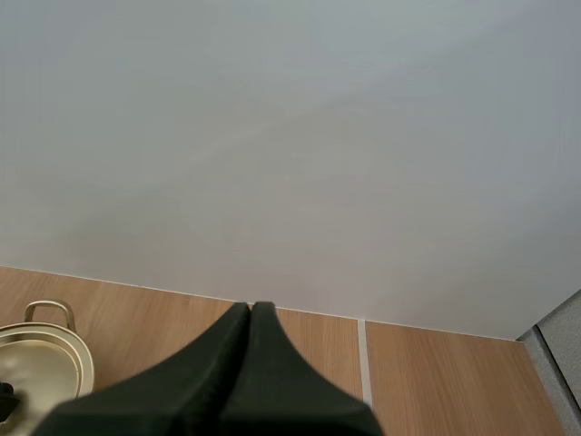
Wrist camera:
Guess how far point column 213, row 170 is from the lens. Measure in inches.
Point column 213, row 170 sits about 14.8 inches away.
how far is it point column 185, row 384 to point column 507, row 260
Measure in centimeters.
It comes to 46.4 centimeters.
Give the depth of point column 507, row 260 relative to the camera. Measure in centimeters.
Estimated at 42.9 centimeters.
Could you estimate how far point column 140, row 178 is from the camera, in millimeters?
Estimated at 395 millimeters.
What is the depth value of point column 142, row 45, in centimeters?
Approximately 29.0 centimeters.
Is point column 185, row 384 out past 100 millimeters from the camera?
no
